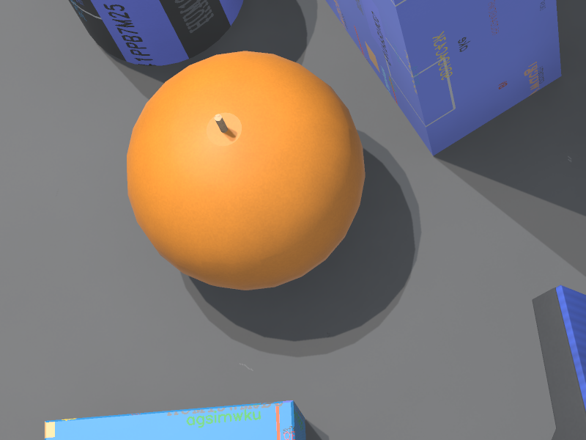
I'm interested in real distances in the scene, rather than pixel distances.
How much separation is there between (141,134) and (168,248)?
4.0 cm

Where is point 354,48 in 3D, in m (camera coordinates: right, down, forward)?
(0.023, -0.065, 0.715)

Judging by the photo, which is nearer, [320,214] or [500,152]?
[320,214]

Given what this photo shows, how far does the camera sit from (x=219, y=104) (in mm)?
631

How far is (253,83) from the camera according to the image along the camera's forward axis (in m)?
0.635

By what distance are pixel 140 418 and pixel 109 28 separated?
14.7 centimetres

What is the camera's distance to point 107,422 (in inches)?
25.67

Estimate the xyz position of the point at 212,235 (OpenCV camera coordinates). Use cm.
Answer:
(-2.7, 0.5, 62.9)

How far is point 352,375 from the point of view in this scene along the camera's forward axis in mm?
672

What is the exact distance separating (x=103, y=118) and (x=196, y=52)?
4.4 cm

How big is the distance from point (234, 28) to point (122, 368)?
0.140 meters

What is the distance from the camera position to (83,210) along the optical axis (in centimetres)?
71.1

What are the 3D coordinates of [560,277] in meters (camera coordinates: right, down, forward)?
(0.096, 0.021, 0.671)

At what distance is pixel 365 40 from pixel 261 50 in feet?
0.174

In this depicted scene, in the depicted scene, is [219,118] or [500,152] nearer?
[219,118]

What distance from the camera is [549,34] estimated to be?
0.658m

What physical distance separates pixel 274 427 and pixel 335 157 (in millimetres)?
95

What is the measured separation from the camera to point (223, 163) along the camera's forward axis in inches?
24.56

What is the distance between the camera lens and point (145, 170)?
63.9 cm

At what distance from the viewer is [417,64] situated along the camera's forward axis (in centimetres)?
62.1
